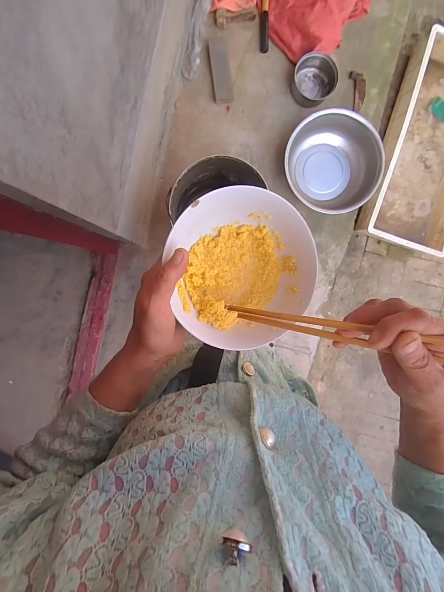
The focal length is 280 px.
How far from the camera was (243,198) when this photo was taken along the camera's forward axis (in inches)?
10.98

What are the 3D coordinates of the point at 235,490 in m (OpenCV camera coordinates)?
(0.009, 0.129, 0.189)

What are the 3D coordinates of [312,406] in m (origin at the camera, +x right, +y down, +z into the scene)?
(0.087, 0.107, 0.275)

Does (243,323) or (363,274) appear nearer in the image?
(243,323)

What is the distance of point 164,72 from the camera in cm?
86.8

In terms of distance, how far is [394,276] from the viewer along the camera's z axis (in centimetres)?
131.6

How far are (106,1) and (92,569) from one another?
2.376ft

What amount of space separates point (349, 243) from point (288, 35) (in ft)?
2.737

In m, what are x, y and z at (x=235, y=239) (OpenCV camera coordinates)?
(0.015, -0.062, 0.311)

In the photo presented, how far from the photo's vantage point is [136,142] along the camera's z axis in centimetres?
76.1

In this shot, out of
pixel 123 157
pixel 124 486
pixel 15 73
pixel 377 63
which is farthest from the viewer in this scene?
pixel 377 63

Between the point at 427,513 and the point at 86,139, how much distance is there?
2.322 ft

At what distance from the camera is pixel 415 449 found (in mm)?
286

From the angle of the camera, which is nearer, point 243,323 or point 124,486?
point 124,486

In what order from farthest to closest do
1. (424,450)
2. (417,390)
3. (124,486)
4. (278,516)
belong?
(424,450), (417,390), (124,486), (278,516)

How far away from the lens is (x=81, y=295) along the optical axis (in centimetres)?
108.3

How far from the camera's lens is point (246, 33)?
1.055 m

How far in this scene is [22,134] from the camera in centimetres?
35.5

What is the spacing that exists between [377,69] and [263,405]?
4.684ft

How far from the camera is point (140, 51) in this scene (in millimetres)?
649

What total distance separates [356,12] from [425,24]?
1.151ft

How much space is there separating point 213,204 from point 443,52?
1.537 m

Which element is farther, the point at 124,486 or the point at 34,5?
the point at 34,5
